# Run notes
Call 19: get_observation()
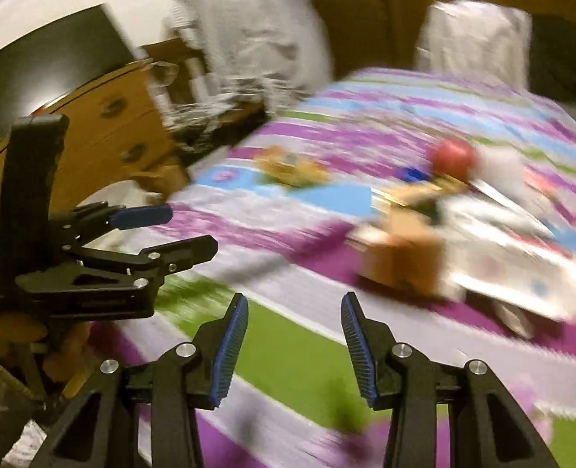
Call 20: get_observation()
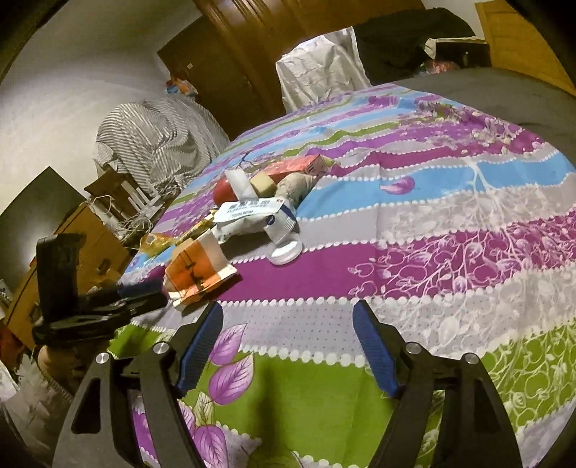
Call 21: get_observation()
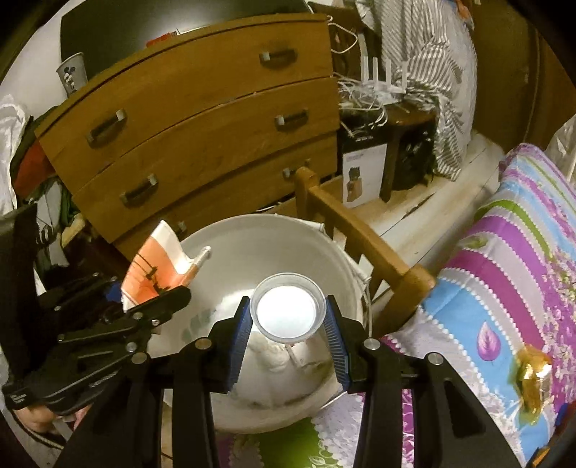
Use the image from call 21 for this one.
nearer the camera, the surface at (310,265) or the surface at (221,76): the surface at (310,265)
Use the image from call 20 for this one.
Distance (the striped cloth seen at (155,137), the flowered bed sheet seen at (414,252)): 1638 millimetres
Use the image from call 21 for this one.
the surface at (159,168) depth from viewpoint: 415 millimetres
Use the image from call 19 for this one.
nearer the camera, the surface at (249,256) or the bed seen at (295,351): the bed seen at (295,351)
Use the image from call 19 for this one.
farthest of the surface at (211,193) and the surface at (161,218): the surface at (211,193)
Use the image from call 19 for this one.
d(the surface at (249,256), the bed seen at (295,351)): 108 millimetres
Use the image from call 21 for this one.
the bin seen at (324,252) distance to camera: 230 millimetres
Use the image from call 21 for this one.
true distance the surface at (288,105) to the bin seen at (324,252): 435 millimetres
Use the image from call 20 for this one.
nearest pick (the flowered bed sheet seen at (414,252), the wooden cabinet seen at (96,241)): the flowered bed sheet
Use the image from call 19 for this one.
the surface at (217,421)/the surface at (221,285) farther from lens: the surface at (221,285)
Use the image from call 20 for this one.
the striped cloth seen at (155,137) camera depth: 1194 millimetres
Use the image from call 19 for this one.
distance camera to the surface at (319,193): 313 millimetres
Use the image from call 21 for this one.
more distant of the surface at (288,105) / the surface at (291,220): the surface at (288,105)
